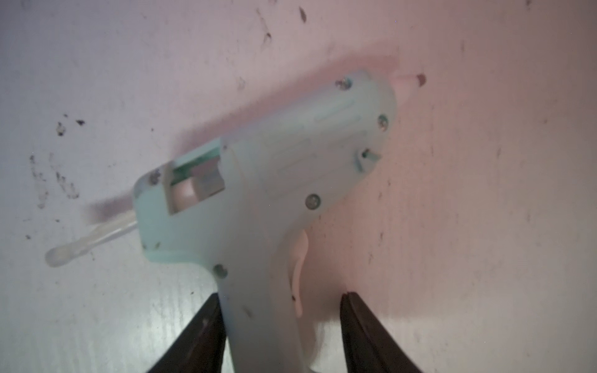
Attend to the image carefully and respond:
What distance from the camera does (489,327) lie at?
0.346 feet

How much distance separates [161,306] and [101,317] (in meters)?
0.029

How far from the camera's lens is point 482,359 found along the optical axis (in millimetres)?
107

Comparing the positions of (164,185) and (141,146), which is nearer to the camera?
(164,185)

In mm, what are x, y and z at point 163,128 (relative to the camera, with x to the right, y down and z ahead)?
(-55, -23, 92)

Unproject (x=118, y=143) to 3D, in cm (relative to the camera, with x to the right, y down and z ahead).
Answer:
(-7.5, -1.8, 9.2)

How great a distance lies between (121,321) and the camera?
10.0 cm

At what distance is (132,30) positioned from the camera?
0.288 ft

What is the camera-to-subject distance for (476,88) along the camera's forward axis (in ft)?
0.308

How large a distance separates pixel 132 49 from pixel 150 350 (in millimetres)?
130

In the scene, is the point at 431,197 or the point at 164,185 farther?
the point at 431,197

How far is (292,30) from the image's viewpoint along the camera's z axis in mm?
89

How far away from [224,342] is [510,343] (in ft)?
0.464

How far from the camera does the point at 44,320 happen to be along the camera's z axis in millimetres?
99

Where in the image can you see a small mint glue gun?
[274,181]

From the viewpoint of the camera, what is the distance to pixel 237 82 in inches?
3.58

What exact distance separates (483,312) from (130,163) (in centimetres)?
18.2
